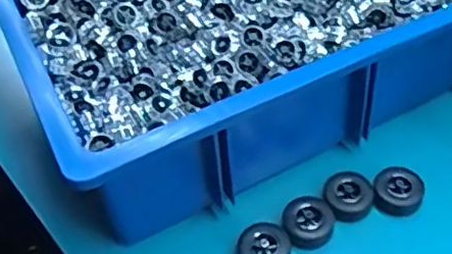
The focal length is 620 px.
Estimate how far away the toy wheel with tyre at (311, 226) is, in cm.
45.1
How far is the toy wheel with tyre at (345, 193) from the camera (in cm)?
46.9
